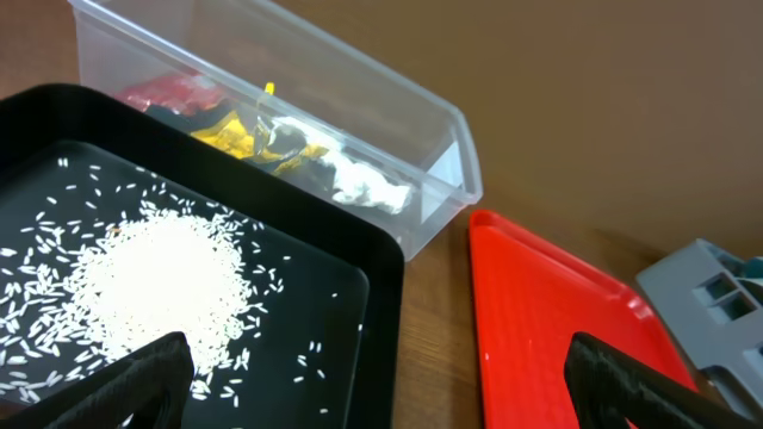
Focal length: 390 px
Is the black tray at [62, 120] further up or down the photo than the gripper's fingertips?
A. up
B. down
A. up
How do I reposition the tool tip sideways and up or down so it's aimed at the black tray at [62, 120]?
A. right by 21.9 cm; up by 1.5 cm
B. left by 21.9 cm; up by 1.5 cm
B. left by 21.9 cm; up by 1.5 cm
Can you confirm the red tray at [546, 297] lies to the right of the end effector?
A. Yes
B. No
A. Yes
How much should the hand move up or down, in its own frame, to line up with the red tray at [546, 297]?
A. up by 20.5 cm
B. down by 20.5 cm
B. down by 20.5 cm
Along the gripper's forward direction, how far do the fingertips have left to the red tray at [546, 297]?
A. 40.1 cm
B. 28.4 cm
B. 28.4 cm
